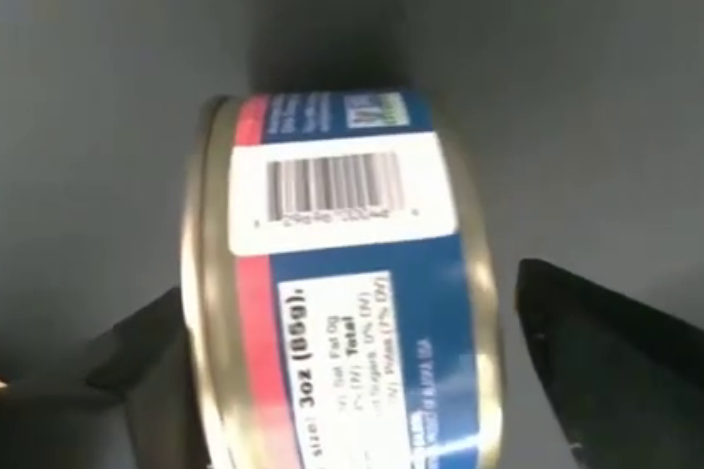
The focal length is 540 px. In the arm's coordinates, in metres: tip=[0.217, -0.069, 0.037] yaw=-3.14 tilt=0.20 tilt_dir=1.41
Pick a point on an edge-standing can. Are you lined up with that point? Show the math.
Edge-standing can: at (335, 288)
Where the gripper would land: (380, 283)
Offset right in the image ≈ -0.009 m
Offset up in the image ≈ 0.020 m
Image right, in the arm's axes = (cos(yaw), sin(yaw)) = (cos(-3.14), sin(-3.14)) = (-1.000, -0.002)
Image up, in the arm's axes = (-sin(yaw), cos(yaw)) = (0.002, -1.000)
Move = offset right × image right + offset up × image up = -0.009 × (-1.000, -0.002) + 0.020 × (0.002, -1.000) = (0.009, -0.020) m
Goal = tip + move = (0.217, -0.069) + (0.009, -0.020) = (0.226, -0.089) m
Distance to move = √(0.009² + (-0.020)²) = 0.022 m
Lined up (within 0.02 m)? 0.022 ≥ 0.02, so no
